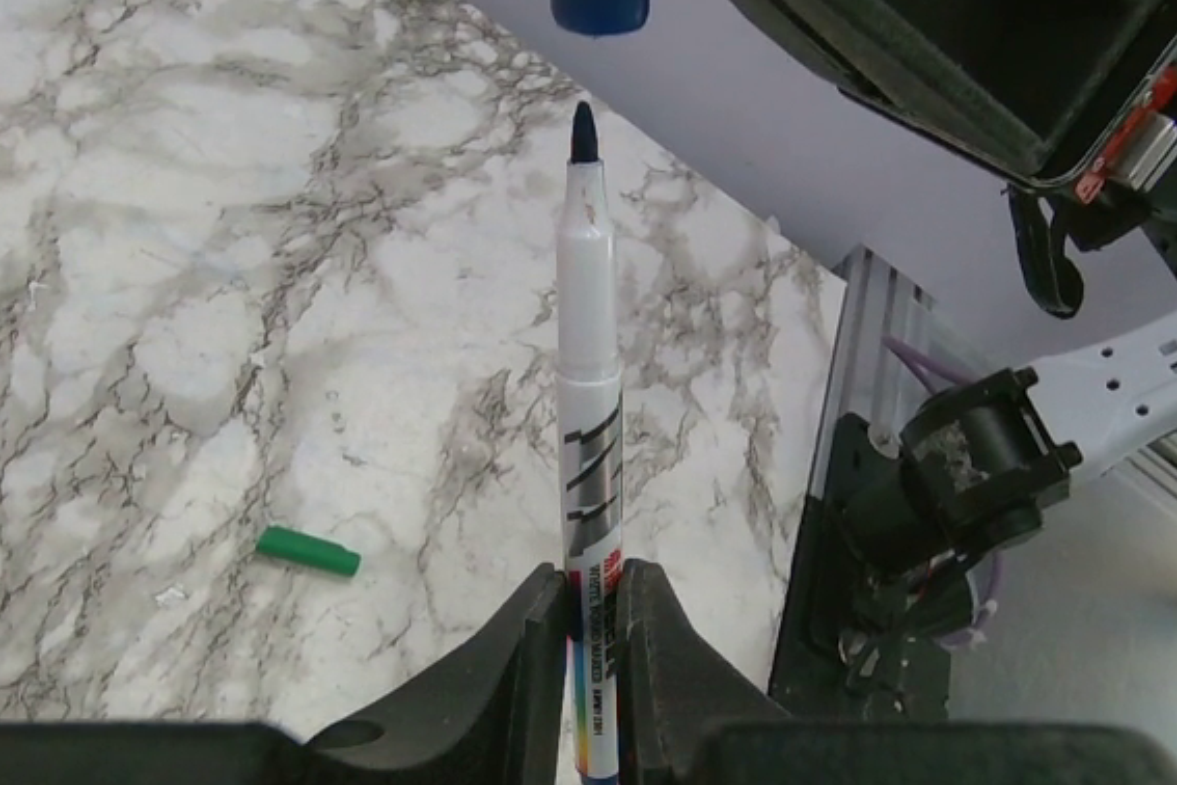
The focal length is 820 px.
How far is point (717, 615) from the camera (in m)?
0.45
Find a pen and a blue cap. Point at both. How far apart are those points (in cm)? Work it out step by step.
Pen: at (586, 241), depth ≈ 10.1 cm
Blue cap: at (594, 3), depth ≈ 8.6 cm
Difference in the image plane ≈ 2.1 cm
Depth difference = 10.1 - 8.6 = 1.5 cm
Distance = sqrt(difference in the image plane^2 + depth difference^2) = sqrt(2.1^2 + 1.5^2) = 2.6 cm
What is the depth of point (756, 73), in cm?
63.0
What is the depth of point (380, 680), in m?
0.34
